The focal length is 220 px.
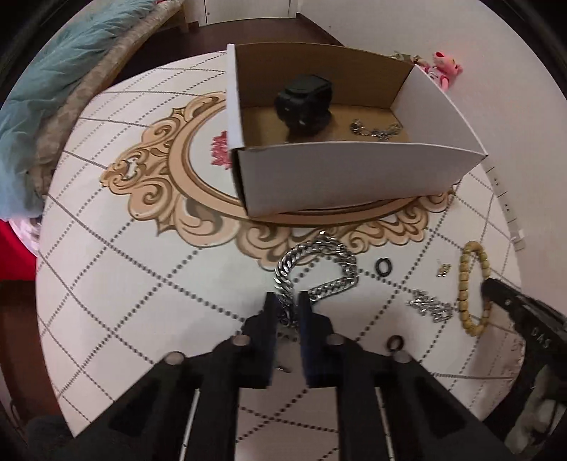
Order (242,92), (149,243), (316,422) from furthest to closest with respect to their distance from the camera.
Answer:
(242,92), (149,243), (316,422)

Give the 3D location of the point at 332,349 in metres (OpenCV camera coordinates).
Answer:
(0.018, 0.042, 0.076)

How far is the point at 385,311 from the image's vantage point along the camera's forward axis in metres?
0.14

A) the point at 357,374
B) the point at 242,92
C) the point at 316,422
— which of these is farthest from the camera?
the point at 242,92

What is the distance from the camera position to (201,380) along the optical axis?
6.6 cm

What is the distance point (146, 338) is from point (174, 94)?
247 mm

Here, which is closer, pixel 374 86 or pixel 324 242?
pixel 324 242

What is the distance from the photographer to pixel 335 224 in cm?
15.1

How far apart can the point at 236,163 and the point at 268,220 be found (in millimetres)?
63

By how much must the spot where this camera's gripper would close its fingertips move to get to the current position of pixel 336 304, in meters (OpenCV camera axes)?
(0.034, 0.006, 0.004)

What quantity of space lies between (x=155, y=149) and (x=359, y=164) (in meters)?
0.17

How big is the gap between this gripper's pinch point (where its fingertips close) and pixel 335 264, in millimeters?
40

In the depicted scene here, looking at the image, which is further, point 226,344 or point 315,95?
point 315,95

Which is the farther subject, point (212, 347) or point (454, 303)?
point (454, 303)

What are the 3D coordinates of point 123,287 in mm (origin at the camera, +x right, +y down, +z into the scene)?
(-118, 33, 123)

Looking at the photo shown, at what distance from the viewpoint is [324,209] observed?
154mm

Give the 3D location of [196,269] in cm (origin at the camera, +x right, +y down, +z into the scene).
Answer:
(-5.8, 1.9, 13.4)

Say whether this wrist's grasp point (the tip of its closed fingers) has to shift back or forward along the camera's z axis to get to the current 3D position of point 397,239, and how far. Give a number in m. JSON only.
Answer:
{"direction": "forward", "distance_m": 0.022}

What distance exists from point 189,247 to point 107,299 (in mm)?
82

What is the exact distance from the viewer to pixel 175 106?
0.18m

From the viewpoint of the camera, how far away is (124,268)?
127 millimetres

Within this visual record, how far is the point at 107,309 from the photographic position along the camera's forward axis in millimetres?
116

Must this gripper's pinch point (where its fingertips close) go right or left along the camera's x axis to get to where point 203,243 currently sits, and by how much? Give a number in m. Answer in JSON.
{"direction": "left", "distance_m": 0.055}

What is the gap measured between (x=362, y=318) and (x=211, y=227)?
11.9 cm

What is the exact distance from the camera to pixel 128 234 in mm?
135

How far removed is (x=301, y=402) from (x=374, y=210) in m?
0.15

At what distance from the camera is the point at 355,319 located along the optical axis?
0.435 ft
